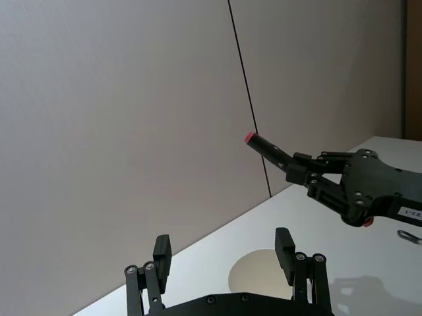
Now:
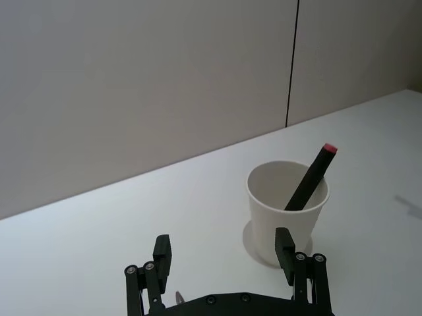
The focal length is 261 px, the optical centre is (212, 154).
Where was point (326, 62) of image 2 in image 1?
[291, 133]
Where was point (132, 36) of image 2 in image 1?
[110, 154]
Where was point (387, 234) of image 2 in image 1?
[389, 298]
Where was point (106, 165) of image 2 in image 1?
[101, 276]
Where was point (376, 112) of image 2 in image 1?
hidden
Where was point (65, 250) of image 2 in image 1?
out of view
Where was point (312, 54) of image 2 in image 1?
[275, 130]
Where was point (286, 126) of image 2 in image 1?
[271, 196]
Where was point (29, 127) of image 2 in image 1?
[21, 257]
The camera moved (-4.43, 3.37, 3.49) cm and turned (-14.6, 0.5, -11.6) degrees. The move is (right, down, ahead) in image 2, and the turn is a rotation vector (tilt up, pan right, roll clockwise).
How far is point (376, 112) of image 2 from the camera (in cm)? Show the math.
In image 1: hidden, so can't triangulate
Depth ~ 65.9 cm
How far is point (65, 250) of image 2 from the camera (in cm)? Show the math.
In image 1: out of view, so can't triangulate
Depth ~ 34.3 cm
